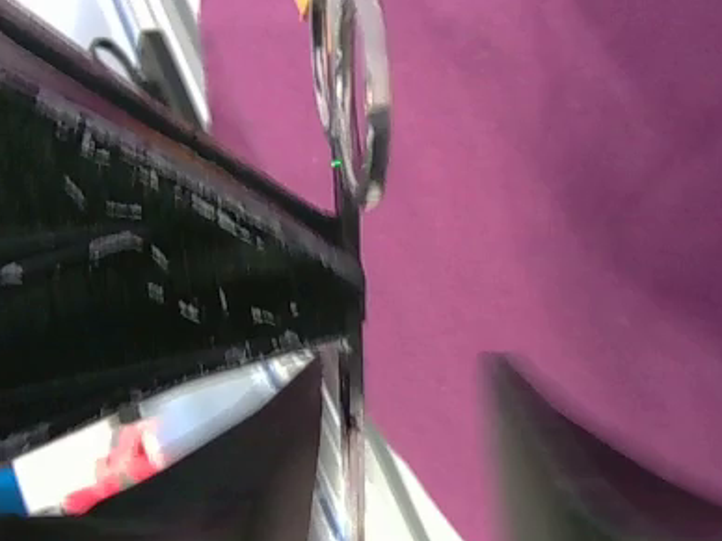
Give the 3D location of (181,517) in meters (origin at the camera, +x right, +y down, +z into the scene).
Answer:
(-0.016, 0.022, 0.066)

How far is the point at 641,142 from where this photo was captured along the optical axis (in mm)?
159

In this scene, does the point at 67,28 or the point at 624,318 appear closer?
the point at 624,318

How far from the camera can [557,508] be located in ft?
0.234

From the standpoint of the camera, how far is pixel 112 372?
103mm

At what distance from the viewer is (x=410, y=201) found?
0.248 metres

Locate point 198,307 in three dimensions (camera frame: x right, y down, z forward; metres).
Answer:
(-0.023, 0.005, 0.105)

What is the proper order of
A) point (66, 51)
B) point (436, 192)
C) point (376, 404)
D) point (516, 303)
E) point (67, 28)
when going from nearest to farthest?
point (66, 51) < point (516, 303) < point (436, 192) < point (376, 404) < point (67, 28)

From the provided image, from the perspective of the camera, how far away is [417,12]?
218mm

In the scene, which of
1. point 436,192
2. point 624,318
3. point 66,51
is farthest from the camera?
point 436,192

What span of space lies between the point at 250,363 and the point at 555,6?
11.6 cm

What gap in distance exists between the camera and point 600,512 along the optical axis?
69 mm

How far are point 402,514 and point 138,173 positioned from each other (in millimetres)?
270

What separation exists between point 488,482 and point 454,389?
146 millimetres

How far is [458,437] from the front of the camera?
25.9cm

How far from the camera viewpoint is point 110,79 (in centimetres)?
10.3

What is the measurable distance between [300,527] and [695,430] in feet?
0.401

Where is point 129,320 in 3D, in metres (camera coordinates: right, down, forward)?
(-0.031, 0.007, 0.102)

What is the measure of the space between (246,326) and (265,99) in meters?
0.237

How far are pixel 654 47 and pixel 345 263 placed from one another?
87 mm

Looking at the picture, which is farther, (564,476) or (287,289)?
(287,289)

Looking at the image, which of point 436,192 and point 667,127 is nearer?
point 667,127

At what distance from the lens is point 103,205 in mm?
94
